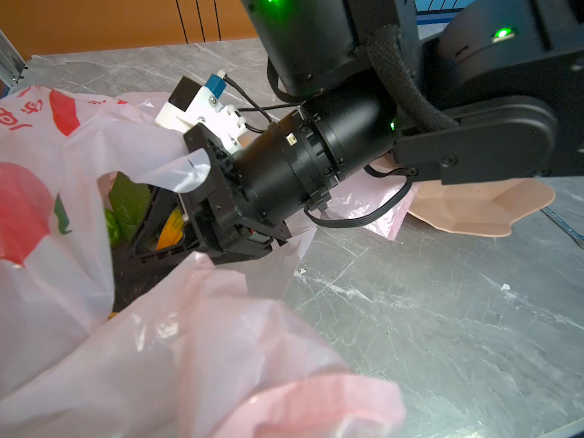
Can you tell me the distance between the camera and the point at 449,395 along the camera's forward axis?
250mm

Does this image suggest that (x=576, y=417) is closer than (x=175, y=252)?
No

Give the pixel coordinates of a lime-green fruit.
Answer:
(112,226)

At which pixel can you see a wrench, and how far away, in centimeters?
(569, 232), 35.2 centimeters

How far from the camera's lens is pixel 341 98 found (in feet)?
0.414

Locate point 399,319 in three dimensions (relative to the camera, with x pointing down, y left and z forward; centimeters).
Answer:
(10.6, -12.1, 27.9)

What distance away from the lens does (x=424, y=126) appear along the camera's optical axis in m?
0.104

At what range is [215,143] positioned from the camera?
0.141 meters

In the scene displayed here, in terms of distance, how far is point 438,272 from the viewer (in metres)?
0.309

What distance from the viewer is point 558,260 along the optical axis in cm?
32.9

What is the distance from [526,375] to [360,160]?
1.003 ft

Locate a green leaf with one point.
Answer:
[129, 199]

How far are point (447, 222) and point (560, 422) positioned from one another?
206mm

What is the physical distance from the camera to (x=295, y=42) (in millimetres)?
105

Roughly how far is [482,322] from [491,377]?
0.167 ft

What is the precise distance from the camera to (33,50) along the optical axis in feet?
1.529

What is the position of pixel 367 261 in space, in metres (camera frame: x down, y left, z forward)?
(0.050, -0.093, 0.308)

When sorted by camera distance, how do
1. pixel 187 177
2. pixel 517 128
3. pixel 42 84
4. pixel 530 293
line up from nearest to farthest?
pixel 517 128, pixel 187 177, pixel 530 293, pixel 42 84

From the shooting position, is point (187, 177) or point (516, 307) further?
point (516, 307)

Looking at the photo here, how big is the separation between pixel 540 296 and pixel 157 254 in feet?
1.378
